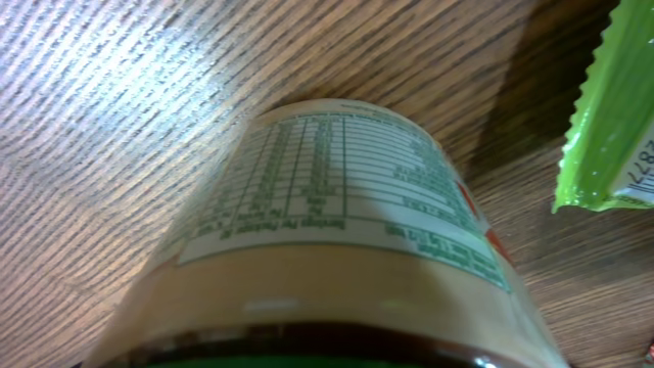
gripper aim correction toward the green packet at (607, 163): 5.7 cm to the right and 4.7 cm up.
